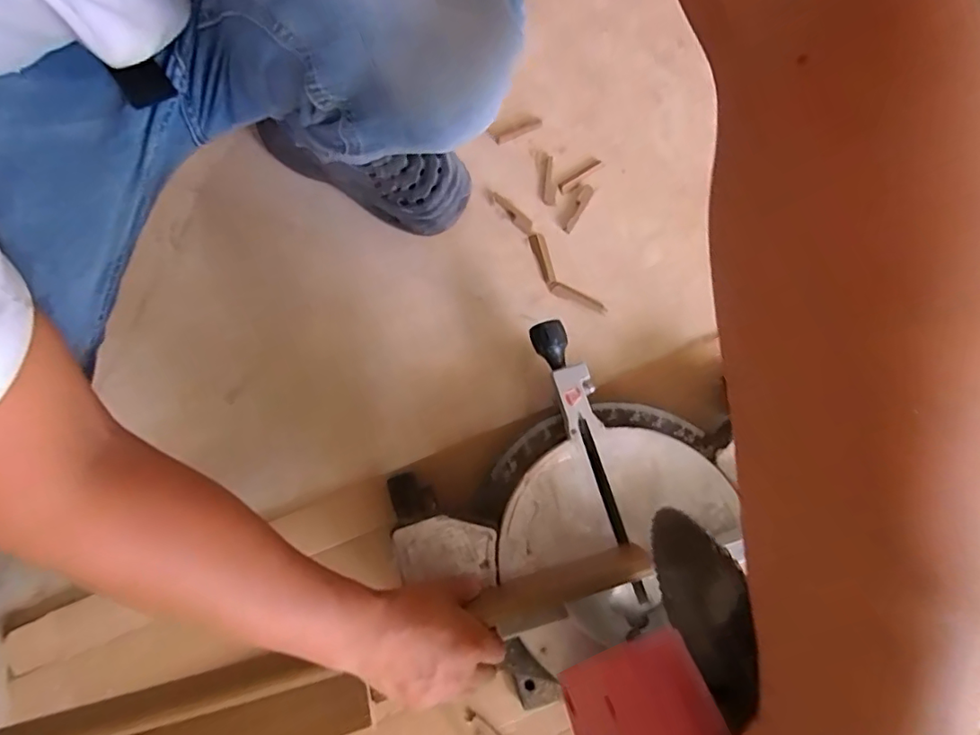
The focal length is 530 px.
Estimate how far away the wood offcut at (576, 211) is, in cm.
68.7
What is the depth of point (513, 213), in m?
0.687
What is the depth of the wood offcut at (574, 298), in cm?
66.7
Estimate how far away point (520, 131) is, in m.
0.709
